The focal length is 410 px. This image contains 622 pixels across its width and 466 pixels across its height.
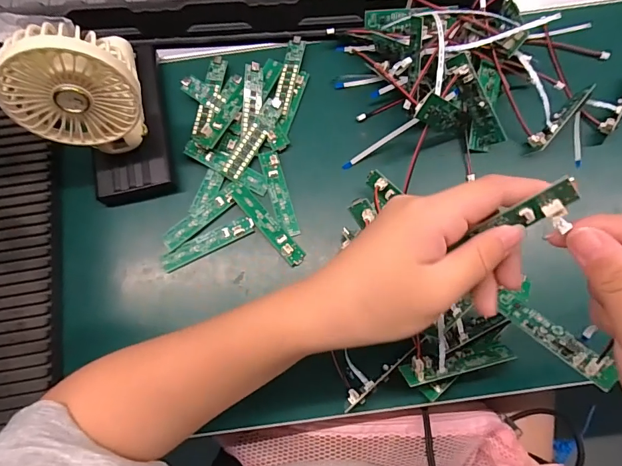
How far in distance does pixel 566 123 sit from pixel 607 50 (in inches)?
4.32

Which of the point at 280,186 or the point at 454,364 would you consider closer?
the point at 454,364

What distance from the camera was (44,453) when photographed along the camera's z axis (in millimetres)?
222

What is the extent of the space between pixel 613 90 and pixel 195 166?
0.40 metres

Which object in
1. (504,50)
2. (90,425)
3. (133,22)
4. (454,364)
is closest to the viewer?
(90,425)

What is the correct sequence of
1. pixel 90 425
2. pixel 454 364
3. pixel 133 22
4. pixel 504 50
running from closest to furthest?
pixel 90 425 → pixel 454 364 → pixel 504 50 → pixel 133 22

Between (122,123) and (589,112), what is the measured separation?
15.99 inches

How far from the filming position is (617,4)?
1.323 ft

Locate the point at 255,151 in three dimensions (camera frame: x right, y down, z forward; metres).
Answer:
(-0.051, -0.074, 0.372)

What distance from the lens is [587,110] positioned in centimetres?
37.4

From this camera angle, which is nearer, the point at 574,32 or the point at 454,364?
the point at 454,364

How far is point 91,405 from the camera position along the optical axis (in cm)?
24.3

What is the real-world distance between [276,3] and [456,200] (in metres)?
0.29

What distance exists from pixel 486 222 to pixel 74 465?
0.819 ft

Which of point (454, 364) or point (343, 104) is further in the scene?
point (343, 104)

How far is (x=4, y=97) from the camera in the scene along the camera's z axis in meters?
0.28

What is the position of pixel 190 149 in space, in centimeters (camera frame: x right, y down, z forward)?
(-10.9, -7.6, 36.8)

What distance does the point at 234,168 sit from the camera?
0.37m

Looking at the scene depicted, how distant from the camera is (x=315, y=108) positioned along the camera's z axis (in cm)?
39.0

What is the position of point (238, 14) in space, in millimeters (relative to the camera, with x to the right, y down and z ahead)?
(-70, -210, 390)

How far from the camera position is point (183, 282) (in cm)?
35.0

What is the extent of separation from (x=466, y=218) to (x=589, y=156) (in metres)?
0.26

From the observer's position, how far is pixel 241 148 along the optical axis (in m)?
0.37
